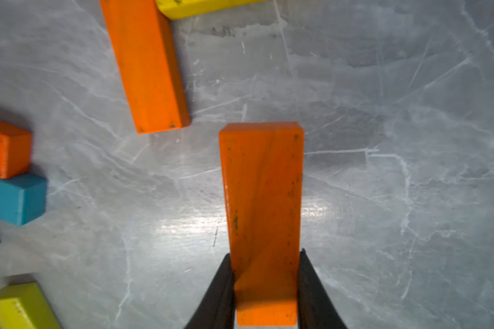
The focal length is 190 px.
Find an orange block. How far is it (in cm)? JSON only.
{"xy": [260, 148], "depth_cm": 6.7}
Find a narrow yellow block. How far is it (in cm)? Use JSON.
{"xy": [181, 2], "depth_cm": 10.1}
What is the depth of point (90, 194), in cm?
14.3
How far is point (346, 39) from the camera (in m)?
0.116
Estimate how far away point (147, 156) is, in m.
0.135
